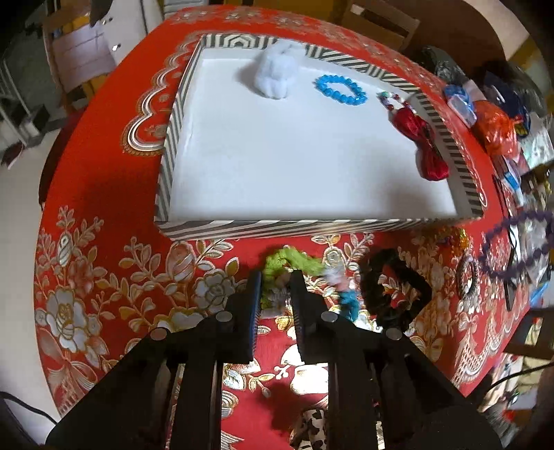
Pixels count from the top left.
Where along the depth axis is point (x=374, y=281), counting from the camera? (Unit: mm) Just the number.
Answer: 139
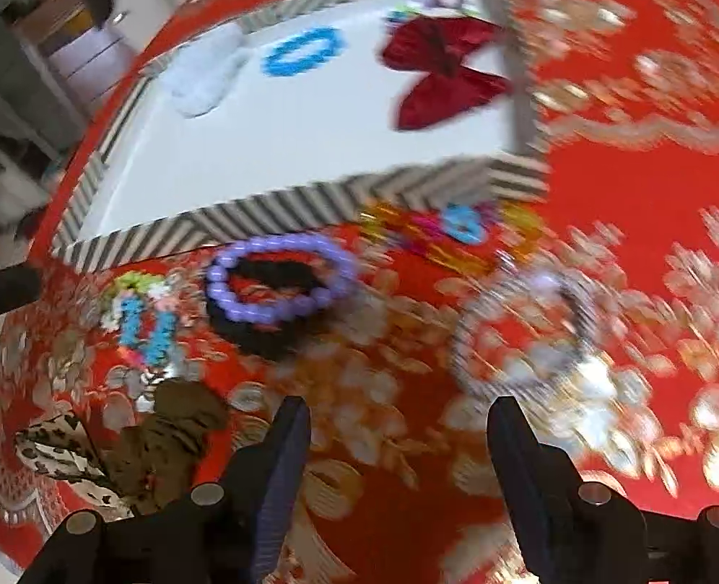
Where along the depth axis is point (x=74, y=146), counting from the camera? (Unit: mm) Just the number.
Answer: 1909
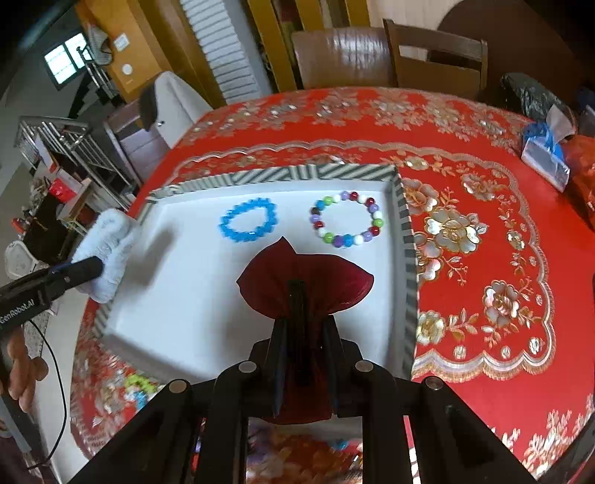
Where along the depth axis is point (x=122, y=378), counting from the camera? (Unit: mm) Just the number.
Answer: 189
